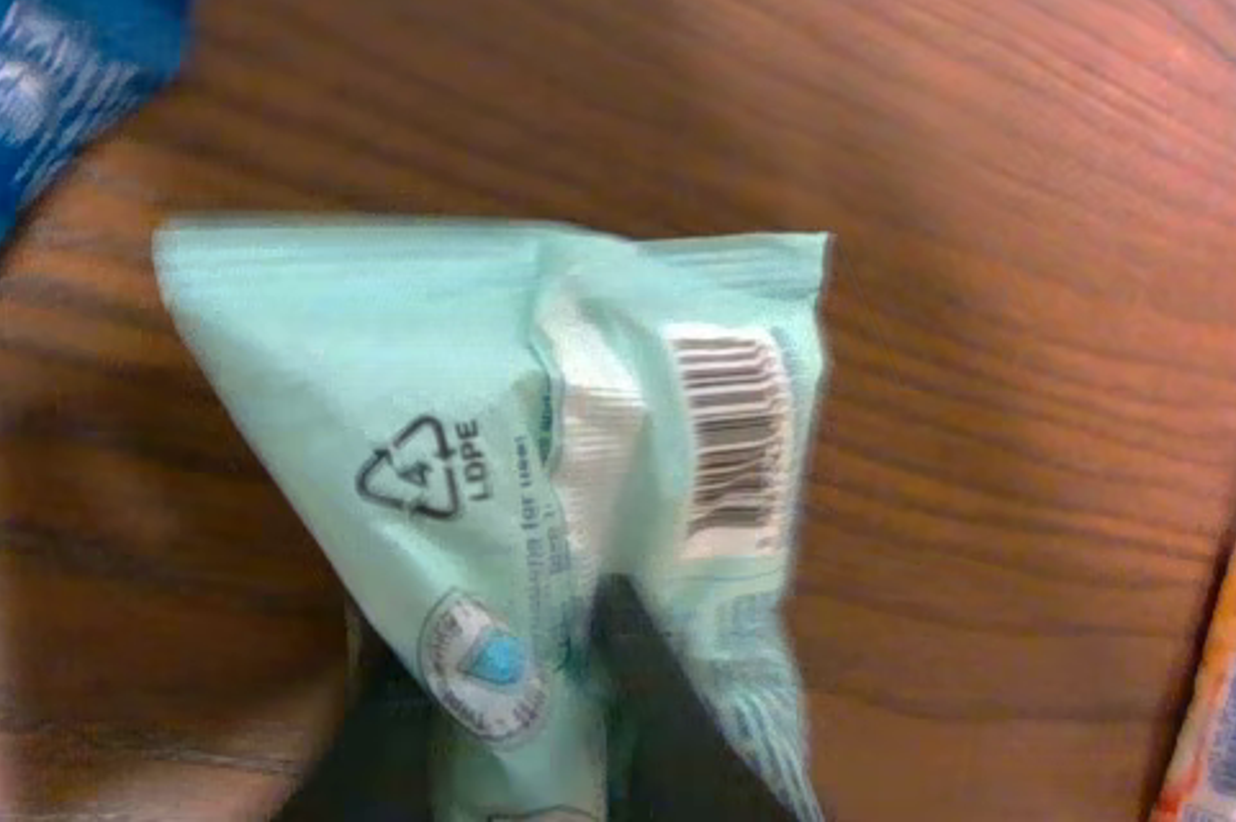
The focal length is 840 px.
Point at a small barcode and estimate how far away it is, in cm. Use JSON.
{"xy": [728, 360], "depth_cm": 9.8}
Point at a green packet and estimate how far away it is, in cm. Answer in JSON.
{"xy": [517, 394], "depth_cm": 8.8}
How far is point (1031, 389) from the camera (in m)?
0.16
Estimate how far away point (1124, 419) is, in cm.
16.9
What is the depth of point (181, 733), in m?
0.10
